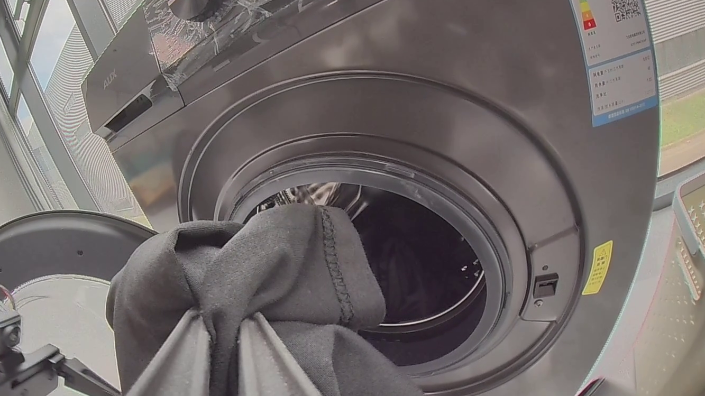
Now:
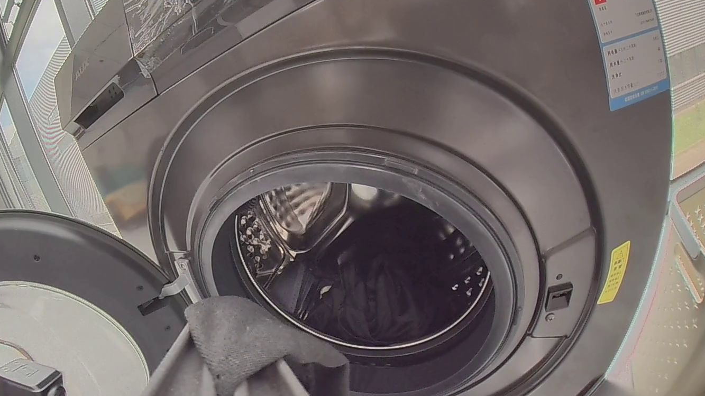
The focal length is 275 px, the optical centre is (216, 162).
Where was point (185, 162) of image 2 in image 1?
[212, 163]
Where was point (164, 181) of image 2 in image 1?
[192, 179]
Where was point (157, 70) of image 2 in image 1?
[183, 84]
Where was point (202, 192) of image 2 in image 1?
[227, 188]
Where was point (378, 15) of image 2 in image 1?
[381, 42]
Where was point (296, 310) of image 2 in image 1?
hidden
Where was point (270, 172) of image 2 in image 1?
[288, 173]
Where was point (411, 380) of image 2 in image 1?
[417, 355]
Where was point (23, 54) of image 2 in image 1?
[36, 48]
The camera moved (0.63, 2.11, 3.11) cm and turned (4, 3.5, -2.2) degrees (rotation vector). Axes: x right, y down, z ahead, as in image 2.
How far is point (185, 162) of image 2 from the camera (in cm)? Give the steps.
Same point in image 1: (212, 163)
Lens distortion: small
Corrected for the turn = (212, 163) rotated by (-4, -3.5, 2.2) degrees = (195, 182)
Parallax in y = 182 - 162 = 20 px
Pixels from centre = 182 - 162 = 20 px
Depth = (focal length * move down - pixels from centre * move ahead) / parallax = (275 * 2.11 - 20 * 3.11) / 20 = (580.25 - 62.2) / 20 = 518.05 / 20 = 25.9 cm
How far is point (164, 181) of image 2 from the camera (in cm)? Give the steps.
Same point in image 1: (192, 179)
Lens distortion: small
Corrected for the turn = (192, 179) rotated by (-4, -3.5, 2.2) degrees = (174, 197)
Parallax in y = 197 - 181 = 16 px
Pixels from centre = 197 - 162 = 35 px
Depth = (focal length * move down - pixels from centre * move ahead) / parallax = (275 * 2.11 - 35 * 3.11) / 16 = (580.25 - 108.85) / 16 = 471.4 / 16 = 29.5 cm
